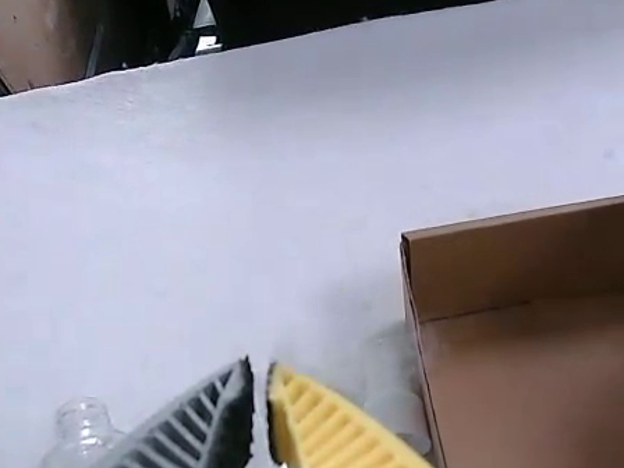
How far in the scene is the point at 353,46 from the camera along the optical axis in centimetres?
43.0

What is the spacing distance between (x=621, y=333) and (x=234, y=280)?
0.173m

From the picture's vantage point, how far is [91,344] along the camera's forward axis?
0.298 metres

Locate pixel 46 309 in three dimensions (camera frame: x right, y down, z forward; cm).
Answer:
(-13.6, 3.9, 31.7)

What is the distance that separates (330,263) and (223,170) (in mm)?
97

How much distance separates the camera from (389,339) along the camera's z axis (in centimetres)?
27.3

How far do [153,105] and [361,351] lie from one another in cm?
23.0

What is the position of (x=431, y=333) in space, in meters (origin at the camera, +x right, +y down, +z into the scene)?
(0.051, 0.043, 0.271)

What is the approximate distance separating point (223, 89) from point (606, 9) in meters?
0.252

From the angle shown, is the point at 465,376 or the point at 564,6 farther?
the point at 564,6

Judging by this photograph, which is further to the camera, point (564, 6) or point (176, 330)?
point (564, 6)

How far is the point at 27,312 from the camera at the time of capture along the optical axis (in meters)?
0.318

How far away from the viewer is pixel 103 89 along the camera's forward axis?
0.432 meters

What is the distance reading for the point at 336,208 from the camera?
340 millimetres

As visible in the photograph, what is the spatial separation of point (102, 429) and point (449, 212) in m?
0.196

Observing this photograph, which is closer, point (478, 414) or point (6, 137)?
point (478, 414)

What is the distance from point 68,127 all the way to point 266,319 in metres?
0.210

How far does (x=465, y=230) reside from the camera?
235 mm

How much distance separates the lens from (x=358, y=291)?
0.302 meters

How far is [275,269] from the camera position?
317 mm

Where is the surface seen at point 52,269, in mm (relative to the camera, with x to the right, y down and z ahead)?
(-140, 19, 335)
